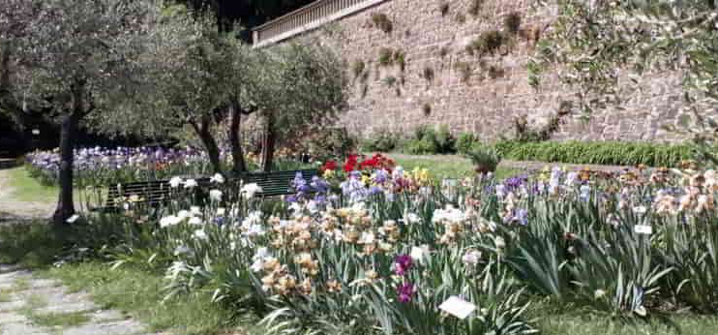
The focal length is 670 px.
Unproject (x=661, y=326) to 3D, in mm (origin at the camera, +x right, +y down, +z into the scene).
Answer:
(1516, 798, 3340)

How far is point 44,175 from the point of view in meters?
14.3

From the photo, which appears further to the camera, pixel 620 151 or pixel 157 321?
pixel 620 151

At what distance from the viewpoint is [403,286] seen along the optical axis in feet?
10.0

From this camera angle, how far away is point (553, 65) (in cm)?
451

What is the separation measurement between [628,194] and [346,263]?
2015 millimetres

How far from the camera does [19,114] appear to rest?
791 cm

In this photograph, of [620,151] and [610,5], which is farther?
[620,151]

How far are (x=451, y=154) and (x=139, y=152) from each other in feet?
22.3

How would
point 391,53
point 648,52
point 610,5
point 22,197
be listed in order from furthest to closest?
1. point 391,53
2. point 22,197
3. point 610,5
4. point 648,52

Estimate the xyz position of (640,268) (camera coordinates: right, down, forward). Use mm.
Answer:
(1506, 541, 3567)

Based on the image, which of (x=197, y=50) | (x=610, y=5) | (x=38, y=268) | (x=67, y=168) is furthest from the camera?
(x=197, y=50)

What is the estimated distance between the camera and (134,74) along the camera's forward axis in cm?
749

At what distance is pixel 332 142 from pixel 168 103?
5.63m

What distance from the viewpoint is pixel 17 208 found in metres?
10.8

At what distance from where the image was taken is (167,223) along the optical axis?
4.60m

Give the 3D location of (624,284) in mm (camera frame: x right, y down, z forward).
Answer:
(1427, 626, 3580)

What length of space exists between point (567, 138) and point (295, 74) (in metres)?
5.38

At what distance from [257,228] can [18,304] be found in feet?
6.42

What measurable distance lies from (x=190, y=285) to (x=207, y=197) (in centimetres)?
311

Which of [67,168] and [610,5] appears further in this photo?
[67,168]

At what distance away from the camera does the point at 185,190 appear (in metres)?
7.49

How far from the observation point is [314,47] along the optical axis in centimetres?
1096
